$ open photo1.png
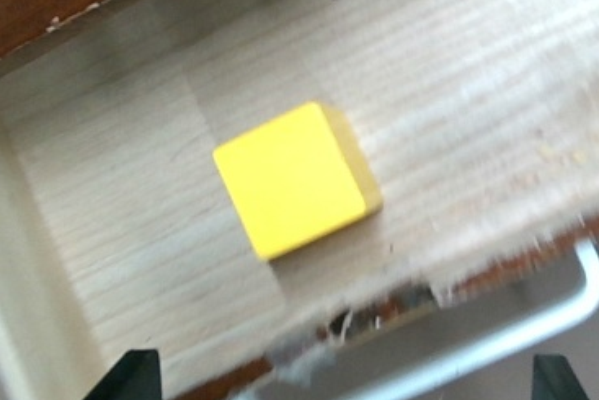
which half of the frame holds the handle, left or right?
Right
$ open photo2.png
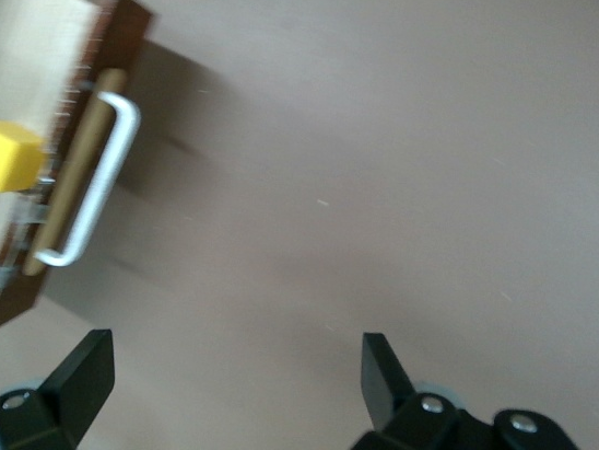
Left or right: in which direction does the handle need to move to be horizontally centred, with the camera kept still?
Right
